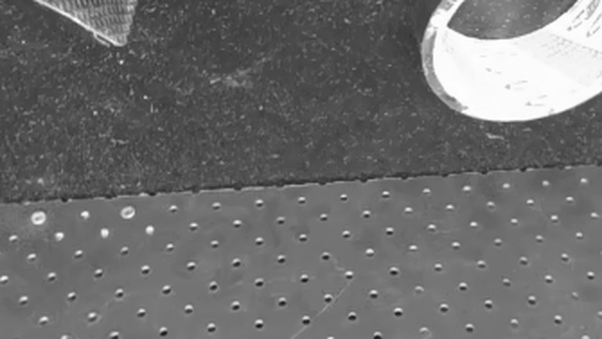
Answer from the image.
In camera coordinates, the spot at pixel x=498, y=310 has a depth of 12.4 inches.
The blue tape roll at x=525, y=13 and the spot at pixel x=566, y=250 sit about 5.8 inches from each other.
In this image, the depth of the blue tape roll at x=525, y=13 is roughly 10.6 inches.
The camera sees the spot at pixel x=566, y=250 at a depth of 13.0 inches.
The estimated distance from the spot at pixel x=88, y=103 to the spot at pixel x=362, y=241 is 6.3 inches.
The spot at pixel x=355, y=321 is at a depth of 12.6 inches.
